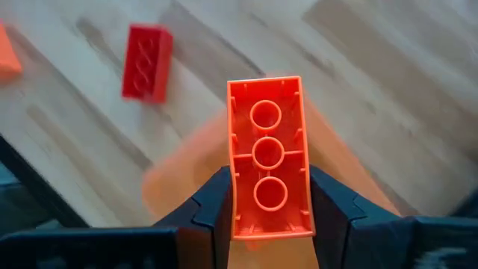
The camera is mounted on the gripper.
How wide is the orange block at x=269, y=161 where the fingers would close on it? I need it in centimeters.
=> 3.0 centimeters
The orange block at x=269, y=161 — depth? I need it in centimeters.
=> 9.9 centimeters
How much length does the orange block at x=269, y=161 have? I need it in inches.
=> 2.5 inches
